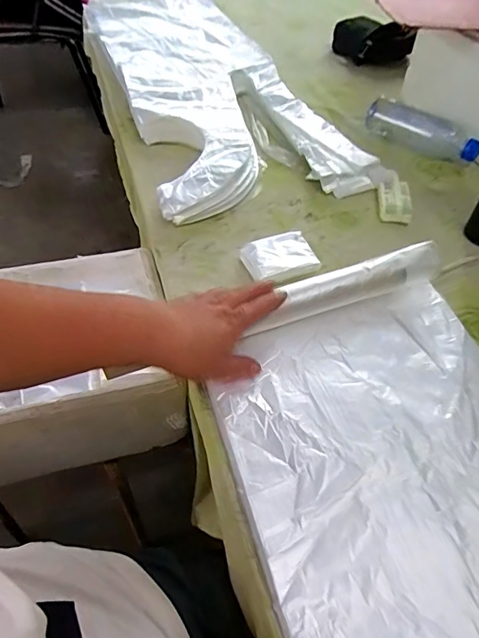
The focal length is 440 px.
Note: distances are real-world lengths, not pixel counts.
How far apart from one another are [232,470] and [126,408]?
193 mm

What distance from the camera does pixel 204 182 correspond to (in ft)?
2.249

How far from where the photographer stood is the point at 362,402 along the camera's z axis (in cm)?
44.8

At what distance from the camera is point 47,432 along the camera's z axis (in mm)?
525

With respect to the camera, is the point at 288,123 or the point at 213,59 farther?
the point at 213,59

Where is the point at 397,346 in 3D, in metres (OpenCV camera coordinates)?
(0.180, 0.037, 0.501)

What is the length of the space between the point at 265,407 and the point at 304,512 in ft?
0.364

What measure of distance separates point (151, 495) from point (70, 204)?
4.503 feet

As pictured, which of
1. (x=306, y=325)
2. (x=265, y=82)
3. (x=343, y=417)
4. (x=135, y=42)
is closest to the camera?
(x=343, y=417)

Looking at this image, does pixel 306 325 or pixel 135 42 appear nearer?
pixel 306 325

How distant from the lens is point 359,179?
28.84 inches

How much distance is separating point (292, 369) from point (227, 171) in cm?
36.2

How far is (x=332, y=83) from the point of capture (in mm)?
1105

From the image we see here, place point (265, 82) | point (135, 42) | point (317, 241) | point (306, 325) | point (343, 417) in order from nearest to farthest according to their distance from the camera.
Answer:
1. point (343, 417)
2. point (306, 325)
3. point (317, 241)
4. point (265, 82)
5. point (135, 42)

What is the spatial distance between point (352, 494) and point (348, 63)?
43.04 inches

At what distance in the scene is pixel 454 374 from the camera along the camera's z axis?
1.545 feet

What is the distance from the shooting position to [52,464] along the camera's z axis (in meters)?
0.583

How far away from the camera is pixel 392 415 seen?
43.6 cm

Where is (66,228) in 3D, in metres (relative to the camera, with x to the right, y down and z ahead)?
(-0.698, -0.344, 1.865)

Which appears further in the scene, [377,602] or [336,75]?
[336,75]

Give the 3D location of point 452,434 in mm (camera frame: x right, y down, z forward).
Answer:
(209, 117, 422)

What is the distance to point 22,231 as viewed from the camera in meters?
1.864

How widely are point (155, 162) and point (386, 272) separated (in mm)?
489
